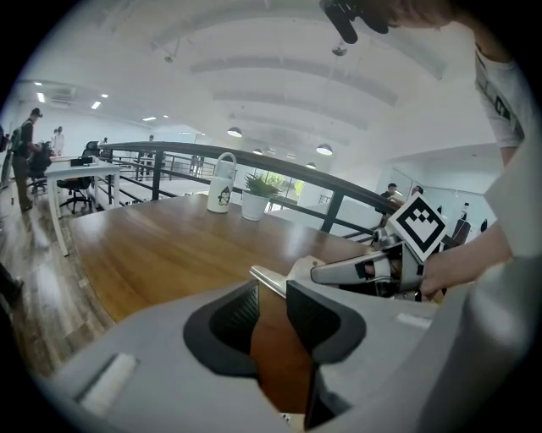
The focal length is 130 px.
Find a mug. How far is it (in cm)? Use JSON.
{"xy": [222, 183], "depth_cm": 40.9}
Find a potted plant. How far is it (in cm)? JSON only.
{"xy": [257, 195], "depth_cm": 43.1}
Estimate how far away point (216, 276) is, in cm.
18.3
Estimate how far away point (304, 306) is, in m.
0.083
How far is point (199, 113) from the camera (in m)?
3.065
